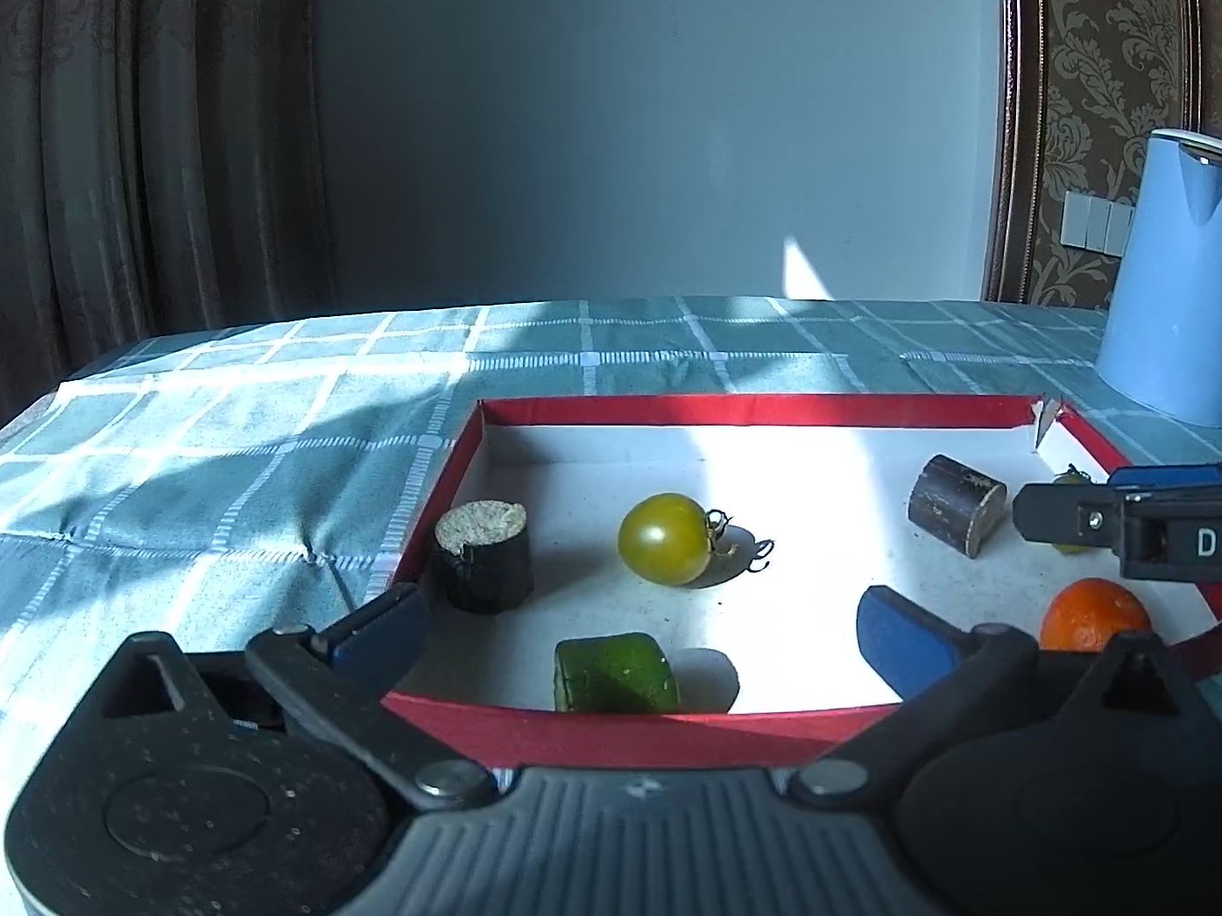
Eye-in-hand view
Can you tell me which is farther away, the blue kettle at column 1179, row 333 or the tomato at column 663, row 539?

The blue kettle

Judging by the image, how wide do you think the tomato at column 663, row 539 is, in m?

0.033 m

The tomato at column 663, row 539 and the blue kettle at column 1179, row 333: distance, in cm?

45.7 cm

